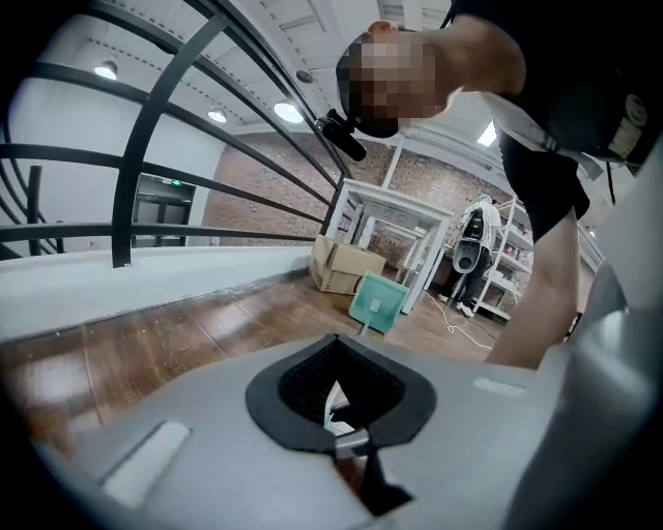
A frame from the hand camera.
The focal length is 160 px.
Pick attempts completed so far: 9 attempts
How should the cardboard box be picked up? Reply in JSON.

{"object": "cardboard box", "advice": "Support it from both sides and avoid squeezing hard, as cardboard can crush."}

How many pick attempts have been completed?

9 attempts

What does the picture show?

A fisheye view of a room with a person leaning in, a dark railing, a brick wall, a cardboard box and a green container on a brown floor.

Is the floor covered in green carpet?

No, the floor is brown and looks like wood.

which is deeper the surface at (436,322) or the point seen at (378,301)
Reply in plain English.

From the camera's viewpoint, the farther of the surface at (436,322) and the point seen at (378,301) is the surface at (436,322).

